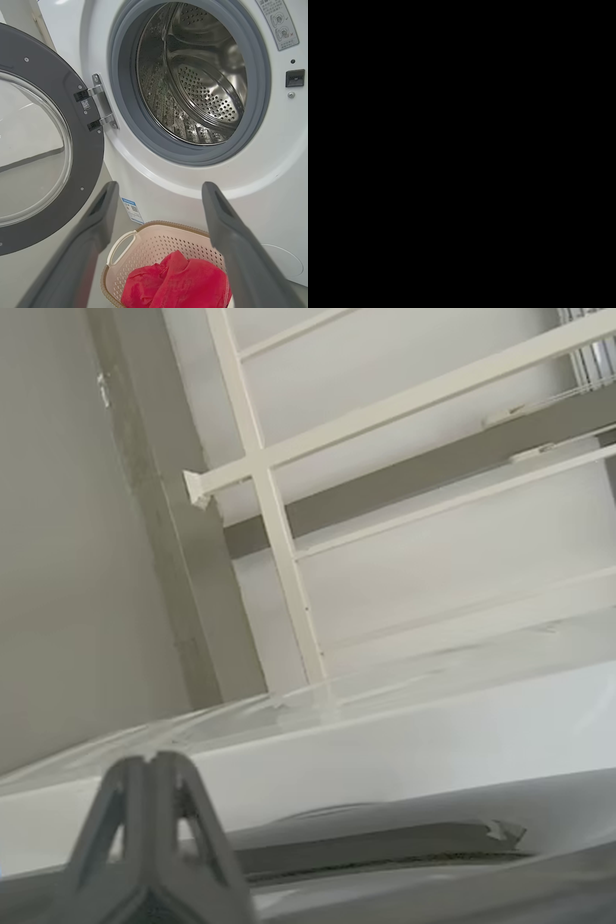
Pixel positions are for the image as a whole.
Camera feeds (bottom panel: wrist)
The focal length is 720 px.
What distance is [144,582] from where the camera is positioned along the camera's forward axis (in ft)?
4.090

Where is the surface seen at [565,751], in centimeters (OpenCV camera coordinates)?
(14.4, 7.8, 43.8)

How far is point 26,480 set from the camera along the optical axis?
97.0 centimetres

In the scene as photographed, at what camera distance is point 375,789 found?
0.470 meters

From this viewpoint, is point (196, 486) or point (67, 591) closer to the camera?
point (67, 591)

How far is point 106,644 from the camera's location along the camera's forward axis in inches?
41.53

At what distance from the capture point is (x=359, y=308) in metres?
1.189

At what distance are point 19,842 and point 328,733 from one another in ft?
0.940

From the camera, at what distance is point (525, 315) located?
112.9 cm

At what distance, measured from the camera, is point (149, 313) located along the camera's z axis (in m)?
1.350

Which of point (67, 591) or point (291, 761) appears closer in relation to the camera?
point (291, 761)

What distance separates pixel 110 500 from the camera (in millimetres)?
1208

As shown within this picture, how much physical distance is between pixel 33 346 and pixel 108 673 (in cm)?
53.3

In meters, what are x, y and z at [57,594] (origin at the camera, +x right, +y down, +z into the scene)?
(-0.348, -0.031, 0.968)

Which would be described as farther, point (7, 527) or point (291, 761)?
point (7, 527)

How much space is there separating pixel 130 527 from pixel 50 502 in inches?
9.30

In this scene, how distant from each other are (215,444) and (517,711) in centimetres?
103.3
